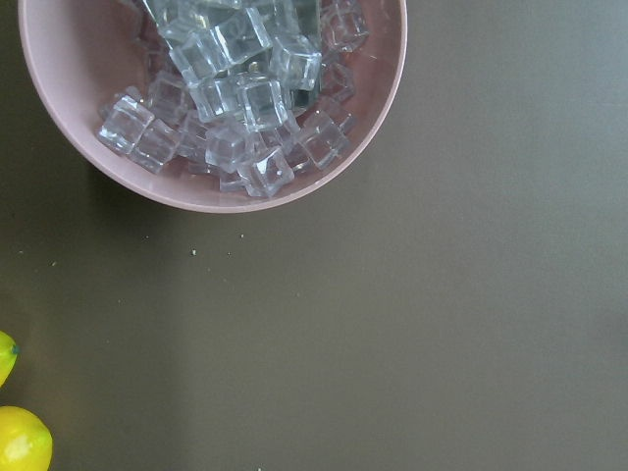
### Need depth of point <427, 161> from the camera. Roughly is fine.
Approximately 355 mm.

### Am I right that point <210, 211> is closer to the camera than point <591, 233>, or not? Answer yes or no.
Yes.

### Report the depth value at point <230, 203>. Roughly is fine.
Approximately 258 mm.

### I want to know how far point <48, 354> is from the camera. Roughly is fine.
Approximately 330 mm.

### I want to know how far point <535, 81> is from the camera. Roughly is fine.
Approximately 361 mm.

